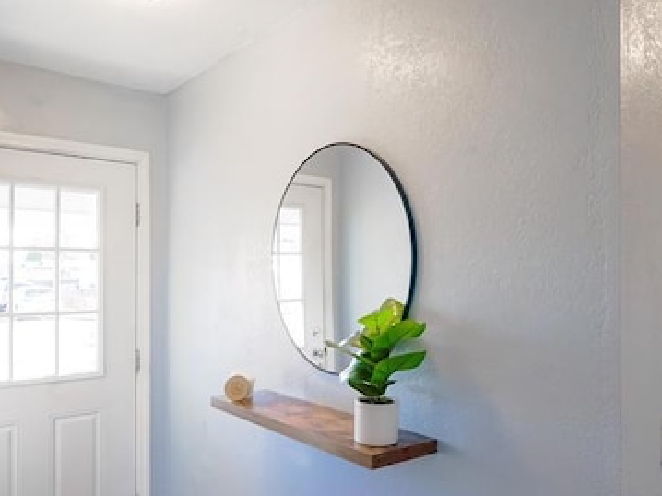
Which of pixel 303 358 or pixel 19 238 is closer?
pixel 303 358

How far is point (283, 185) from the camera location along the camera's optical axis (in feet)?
6.98

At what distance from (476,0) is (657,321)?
0.88 m

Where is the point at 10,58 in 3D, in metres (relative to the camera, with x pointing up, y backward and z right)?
(0.80, -2.60, -1.36)

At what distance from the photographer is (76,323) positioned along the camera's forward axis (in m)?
2.70

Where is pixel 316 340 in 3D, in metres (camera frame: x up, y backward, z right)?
(-0.31, -1.89, -0.05)

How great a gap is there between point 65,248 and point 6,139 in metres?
0.51

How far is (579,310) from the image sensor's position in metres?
1.16

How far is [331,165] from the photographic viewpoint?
1.87 m

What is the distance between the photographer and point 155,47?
96.4 inches

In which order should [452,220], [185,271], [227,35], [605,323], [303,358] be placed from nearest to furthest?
[605,323] < [452,220] < [303,358] < [227,35] < [185,271]

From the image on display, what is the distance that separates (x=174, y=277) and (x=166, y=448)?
0.88 meters

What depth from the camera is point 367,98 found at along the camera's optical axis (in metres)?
1.76

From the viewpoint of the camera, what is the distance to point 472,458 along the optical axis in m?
1.34

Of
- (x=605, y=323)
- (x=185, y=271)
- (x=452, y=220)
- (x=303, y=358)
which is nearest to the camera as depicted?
(x=605, y=323)

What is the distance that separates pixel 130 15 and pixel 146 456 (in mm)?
2002

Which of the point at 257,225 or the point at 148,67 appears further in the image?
the point at 148,67

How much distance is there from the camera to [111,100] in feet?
9.48

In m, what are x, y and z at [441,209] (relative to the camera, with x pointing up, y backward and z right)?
(0.10, -1.49, 0.29)

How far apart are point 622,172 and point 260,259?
141 centimetres

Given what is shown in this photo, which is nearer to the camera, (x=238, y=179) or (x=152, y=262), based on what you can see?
(x=238, y=179)

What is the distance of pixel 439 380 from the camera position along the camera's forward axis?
1451 mm

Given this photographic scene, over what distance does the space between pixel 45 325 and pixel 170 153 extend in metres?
1.03
